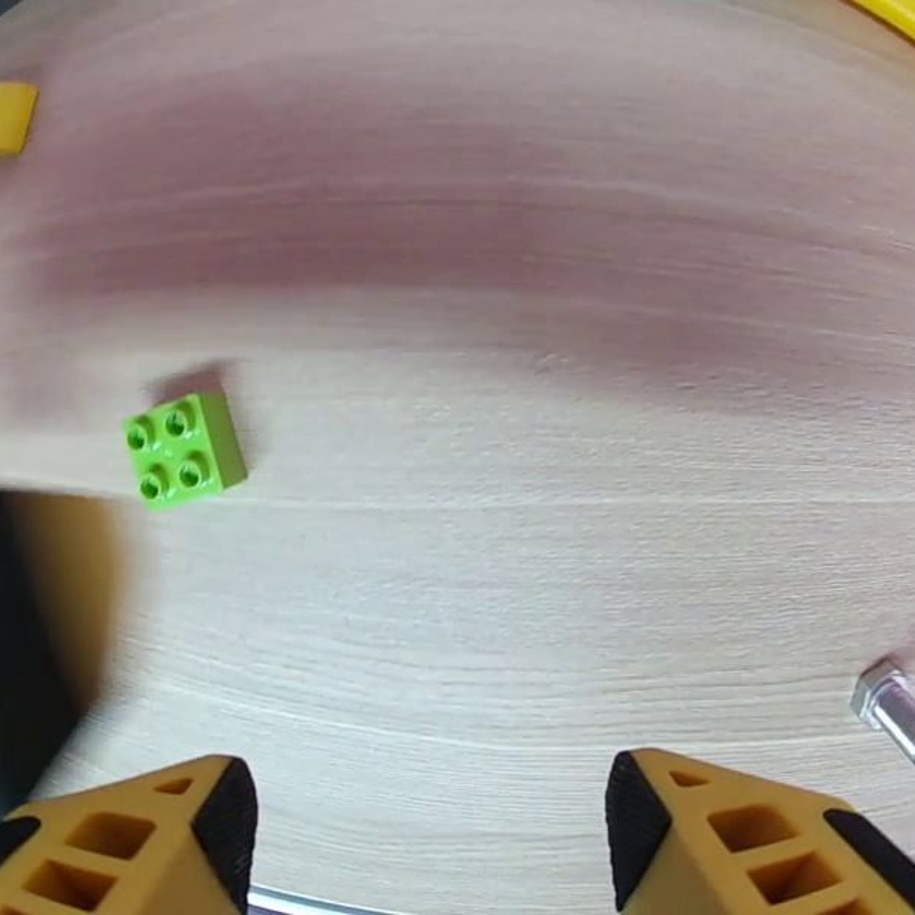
**If you counted objects on each side of the photo's vertical midline, which side's count, right or left, would leave out the brick at [187, 449]?**
right

**Which direction, left or right as seen in the image, should the bolt at [899, 718] be nudged to get it farther from the brick at [187, 449]?**
right

